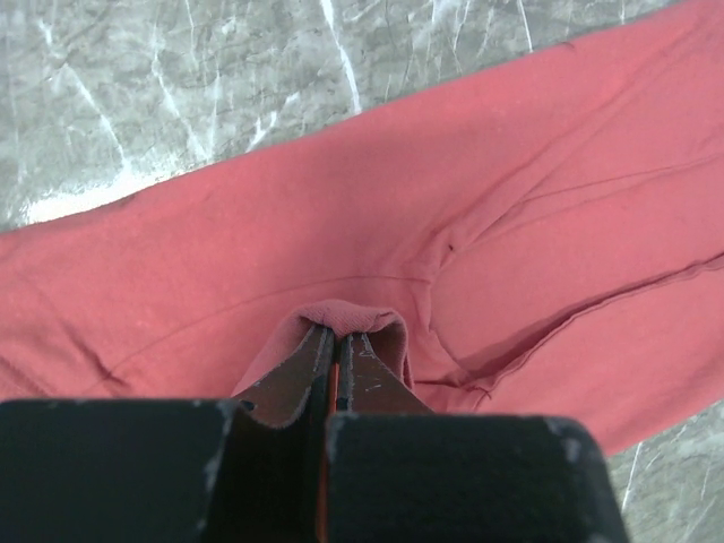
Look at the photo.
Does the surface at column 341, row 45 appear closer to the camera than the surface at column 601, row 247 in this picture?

Yes

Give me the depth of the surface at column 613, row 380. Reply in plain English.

The camera is separated from the surface at column 613, row 380 by 307 mm.

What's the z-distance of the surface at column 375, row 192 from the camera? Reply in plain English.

Measured from the camera, the surface at column 375, row 192 is 239 mm away.

